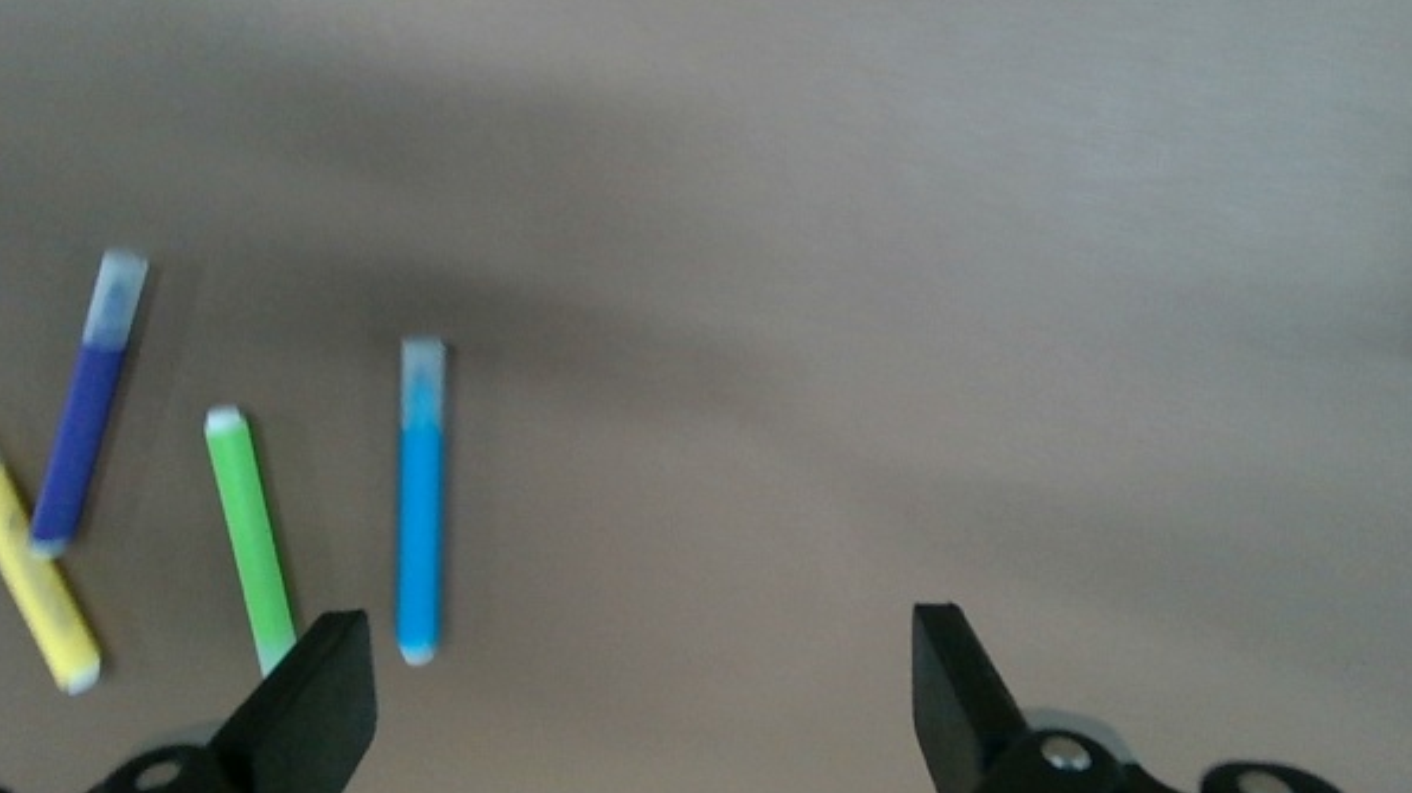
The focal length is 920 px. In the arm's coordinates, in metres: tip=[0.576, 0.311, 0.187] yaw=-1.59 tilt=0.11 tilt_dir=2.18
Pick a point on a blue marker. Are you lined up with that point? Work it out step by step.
Blue marker: at (122, 273)
Spot straight below the gripper: (715, 359)
Offset right in the image ≈ -0.228 m
Offset up in the image ≈ 0.035 m
Image right, in the arm's axes = (cos(yaw), sin(yaw)) = (cos(-1.59), sin(-1.59)) = (-0.019, -1.000)
Image up, in the arm's axes = (-sin(yaw), cos(yaw)) = (1.000, -0.019)
Move = offset right * image right + offset up * image up = -0.228 * (-0.019, -1.000) + 0.035 * (1.000, -0.019) = (0.039, 0.227) m
Target = tip + move = (0.576, 0.311) + (0.039, 0.227) = (0.615, 0.538) m
Length of the move = sqrt(0.039^2 + 0.227^2) = 0.230 m
Lined up (within 0.02 m)? 0.230 >= 0.02, so no
